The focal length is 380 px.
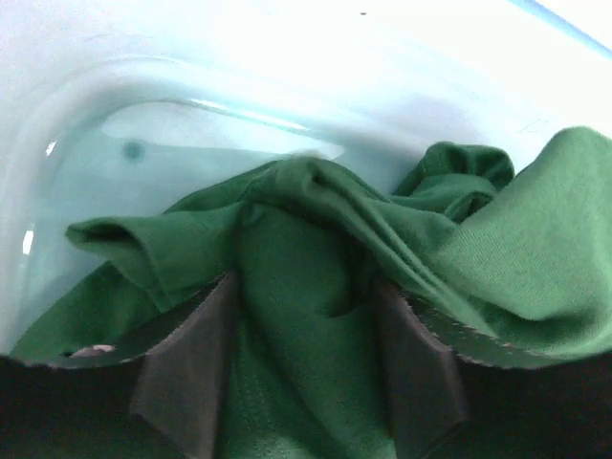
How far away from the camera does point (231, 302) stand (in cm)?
12.9

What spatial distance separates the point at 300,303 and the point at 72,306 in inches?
3.19

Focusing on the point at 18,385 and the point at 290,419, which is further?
the point at 290,419

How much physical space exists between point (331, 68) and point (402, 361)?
0.129m

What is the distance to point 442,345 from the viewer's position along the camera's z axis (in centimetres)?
7.5

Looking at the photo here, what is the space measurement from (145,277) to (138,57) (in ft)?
0.270

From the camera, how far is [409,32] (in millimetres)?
181

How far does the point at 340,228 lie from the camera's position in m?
0.125

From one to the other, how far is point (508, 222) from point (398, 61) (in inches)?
4.20

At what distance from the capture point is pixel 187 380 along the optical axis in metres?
0.085

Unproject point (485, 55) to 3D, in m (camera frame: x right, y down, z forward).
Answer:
(0.096, -0.097, 0.200)

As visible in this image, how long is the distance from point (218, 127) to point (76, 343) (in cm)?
9.6

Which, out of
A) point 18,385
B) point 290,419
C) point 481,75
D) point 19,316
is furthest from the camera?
point 481,75

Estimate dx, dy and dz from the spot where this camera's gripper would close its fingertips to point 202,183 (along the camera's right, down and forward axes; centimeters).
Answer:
(-4.3, -3.9, 0.9)

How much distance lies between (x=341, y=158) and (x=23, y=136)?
12.6 cm

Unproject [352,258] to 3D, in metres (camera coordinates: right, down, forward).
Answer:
(0.015, 0.008, 0.129)

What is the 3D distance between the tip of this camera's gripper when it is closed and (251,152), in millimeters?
60

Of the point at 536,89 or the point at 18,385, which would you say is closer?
the point at 18,385

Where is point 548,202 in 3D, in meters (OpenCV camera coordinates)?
(0.074, -0.010, 0.114)

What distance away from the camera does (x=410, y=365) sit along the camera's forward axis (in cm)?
9.0

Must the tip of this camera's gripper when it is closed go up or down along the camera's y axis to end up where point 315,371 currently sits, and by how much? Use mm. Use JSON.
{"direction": "down", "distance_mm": 24}

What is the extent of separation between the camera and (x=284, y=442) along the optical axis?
110mm

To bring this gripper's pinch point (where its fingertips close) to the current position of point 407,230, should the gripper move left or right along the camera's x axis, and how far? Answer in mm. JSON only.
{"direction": "right", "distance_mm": 33}

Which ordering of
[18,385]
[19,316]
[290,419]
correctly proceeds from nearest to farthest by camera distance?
1. [18,385]
2. [290,419]
3. [19,316]

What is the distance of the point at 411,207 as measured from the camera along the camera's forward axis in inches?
5.66

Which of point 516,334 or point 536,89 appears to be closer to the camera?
point 516,334

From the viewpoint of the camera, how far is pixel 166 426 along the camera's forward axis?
73 mm
